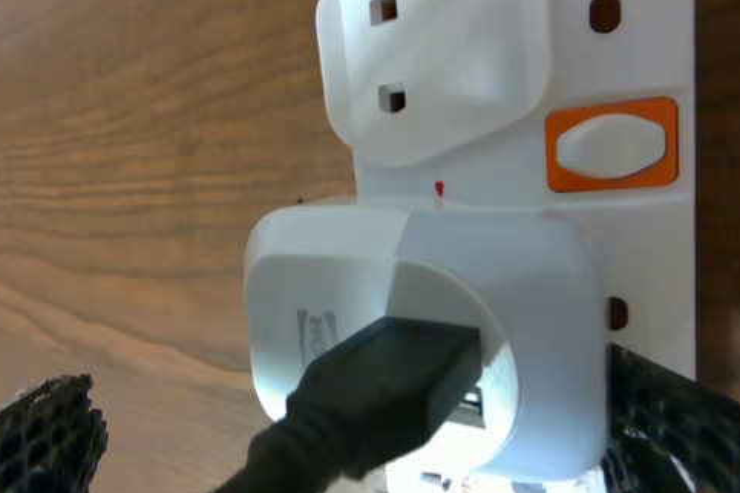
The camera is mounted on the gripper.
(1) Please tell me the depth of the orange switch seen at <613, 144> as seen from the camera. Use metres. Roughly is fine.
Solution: 0.09 metres.
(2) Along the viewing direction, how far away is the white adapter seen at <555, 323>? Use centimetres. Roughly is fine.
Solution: 7 centimetres.
